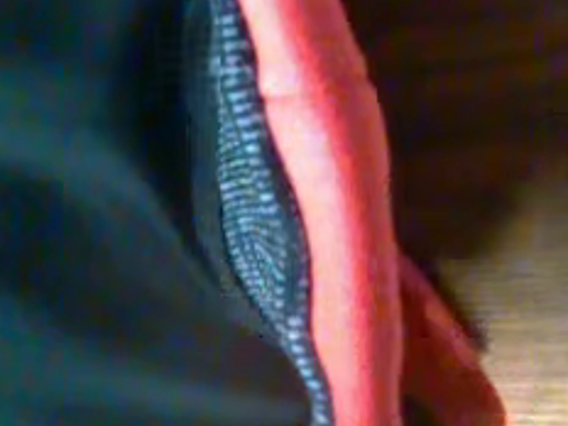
d_depth(the spot at column 3, row 395, the spot at column 405, row 33)	5.0 cm
the spot at column 153, row 86 z-depth	12.3 cm
the spot at column 96, row 397 depth estimate	14.8 cm
nearer to lens (the spot at column 547, row 79 / the spot at column 160, row 182)	the spot at column 547, row 79
depth reading for the spot at column 422, row 265	11.8 cm
the spot at column 547, row 79 → the spot at column 3, row 395 length	11.6 cm
the spot at column 160, row 182 to the spot at column 96, row 397 straight line	4.5 cm
